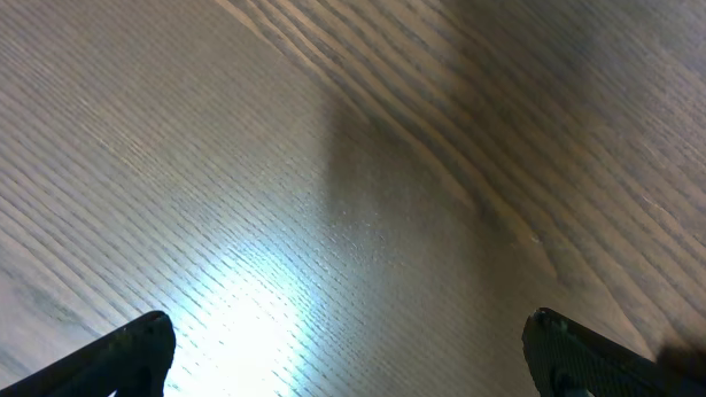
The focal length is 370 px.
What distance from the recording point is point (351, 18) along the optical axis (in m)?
0.210

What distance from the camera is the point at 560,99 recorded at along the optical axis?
0.701 feet

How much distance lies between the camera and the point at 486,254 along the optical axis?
8.45 inches

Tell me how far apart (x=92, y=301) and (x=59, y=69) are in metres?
0.133

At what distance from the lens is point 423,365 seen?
0.216m

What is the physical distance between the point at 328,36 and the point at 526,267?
174 mm

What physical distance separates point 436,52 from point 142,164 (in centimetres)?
17.8

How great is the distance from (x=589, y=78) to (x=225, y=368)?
269 mm

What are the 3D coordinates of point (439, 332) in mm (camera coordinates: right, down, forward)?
(50, 77, 215)

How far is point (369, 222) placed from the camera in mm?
213

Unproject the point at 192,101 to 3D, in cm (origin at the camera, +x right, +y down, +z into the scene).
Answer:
(-9.1, -5.5, 20.9)

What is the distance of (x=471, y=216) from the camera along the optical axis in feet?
0.701

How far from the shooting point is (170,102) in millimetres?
209

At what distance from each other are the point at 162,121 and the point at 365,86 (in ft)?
0.382

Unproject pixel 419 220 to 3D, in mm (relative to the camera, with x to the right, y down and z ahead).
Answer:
(38, 13, 213)

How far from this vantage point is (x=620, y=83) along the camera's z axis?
21.4cm

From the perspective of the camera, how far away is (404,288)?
214 mm

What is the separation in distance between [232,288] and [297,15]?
0.523 feet
